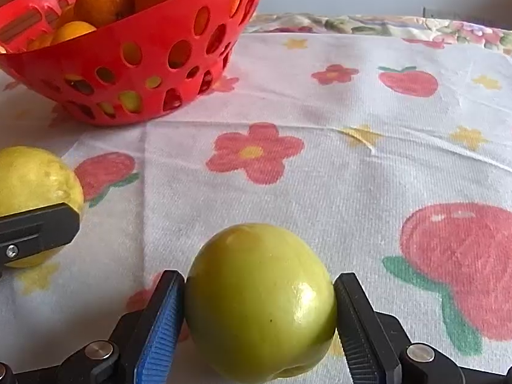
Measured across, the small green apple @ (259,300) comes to 1.8 in.
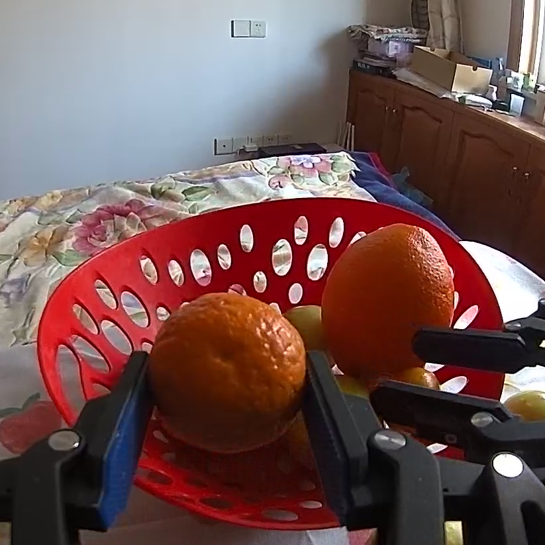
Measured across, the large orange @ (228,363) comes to 1.6 in.
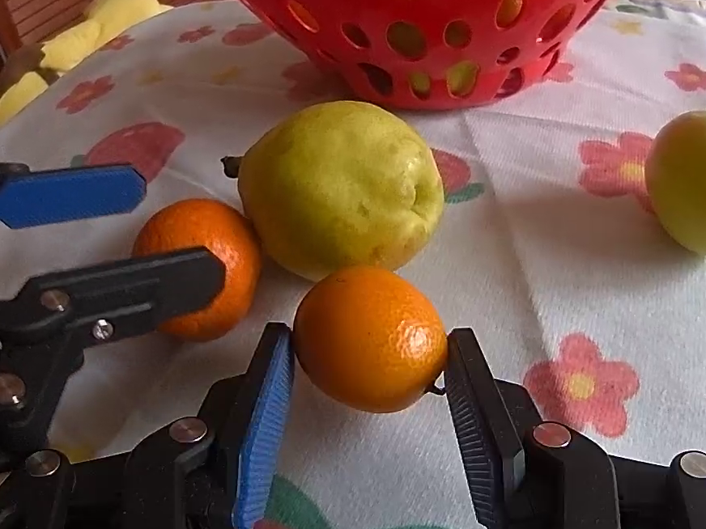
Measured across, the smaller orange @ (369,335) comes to 1.4 in.
